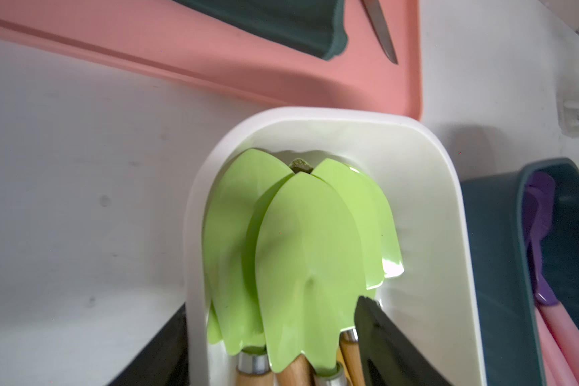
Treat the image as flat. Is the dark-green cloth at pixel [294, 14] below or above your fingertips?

above

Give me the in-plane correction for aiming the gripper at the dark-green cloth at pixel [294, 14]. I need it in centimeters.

right: 1.1, up: 11.5

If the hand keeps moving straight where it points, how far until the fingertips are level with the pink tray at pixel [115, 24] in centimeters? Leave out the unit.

8.6

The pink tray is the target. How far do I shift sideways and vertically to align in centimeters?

left: 9.2, up: 10.4

